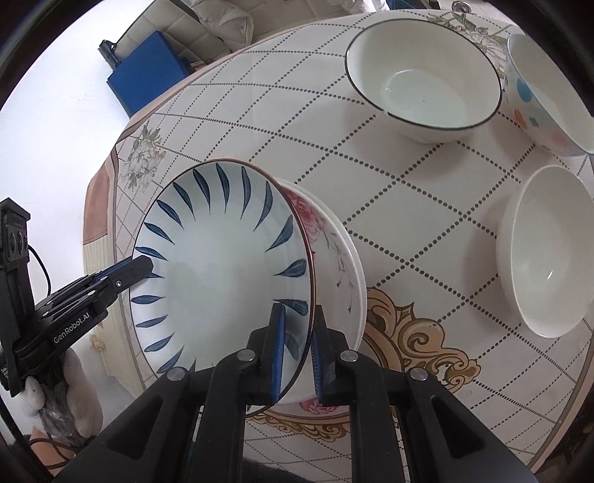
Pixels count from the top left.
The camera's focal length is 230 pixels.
Q1. What is the distance between the camera and pixel <231, 370> (inches)? A rough figure will do. Digits only.
A1. 3

Q2. How far away does pixel <108, 286> sit from the point where this was shot (inches)? A rough figure will do. Digits only.
A2. 5

Q3. Which is closest to the camera between pixel <455, 312> and pixel <229, 418>?
A3. pixel <229, 418>

Q4. Depth of pixel <255, 375> from the viewer (inches)? A rough figure will do. Digits only.
A4. 3

Q5. Looking at this photo, what's the depth of pixel <361, 115> (inches)? A rough figure will do. Digits only.
A5. 7

Q6. Is pixel <196, 380> less than 5 in out from the lens? (Y/N)
A6. Y

Q7. how far pixel <255, 375> from pixel <455, 312>
Answer in inches. A rough figure will do. Digits only.
A7. 6

